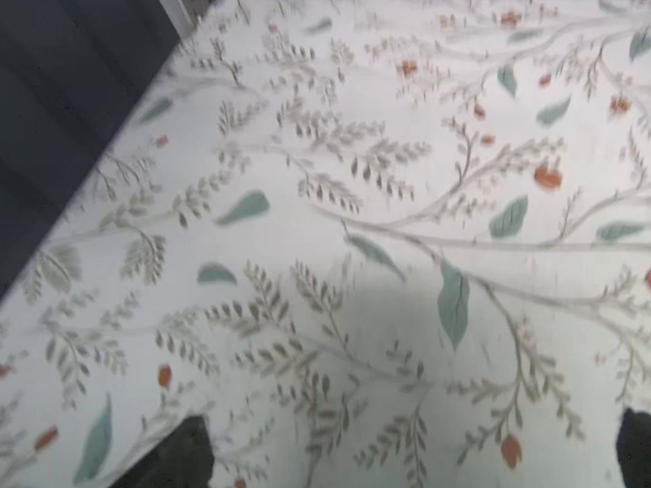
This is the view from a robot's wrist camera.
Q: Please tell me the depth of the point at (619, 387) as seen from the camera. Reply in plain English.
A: The point at (619, 387) sits about 6.1in away.
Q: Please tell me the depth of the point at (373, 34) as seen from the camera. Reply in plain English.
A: The point at (373, 34) sits about 12.2in away.
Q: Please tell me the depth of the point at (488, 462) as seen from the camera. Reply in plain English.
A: The point at (488, 462) sits about 6.3in away.
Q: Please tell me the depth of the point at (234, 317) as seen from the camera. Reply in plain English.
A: The point at (234, 317) sits about 8.8in away.
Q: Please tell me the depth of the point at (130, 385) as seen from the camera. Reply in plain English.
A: The point at (130, 385) sits about 8.6in away.
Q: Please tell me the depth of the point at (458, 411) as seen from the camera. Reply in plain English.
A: The point at (458, 411) sits about 6.8in away.
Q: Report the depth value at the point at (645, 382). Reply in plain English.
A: About 6.0in from the camera.
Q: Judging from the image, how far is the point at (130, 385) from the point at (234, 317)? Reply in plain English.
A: Roughly 2.0in in a straight line.
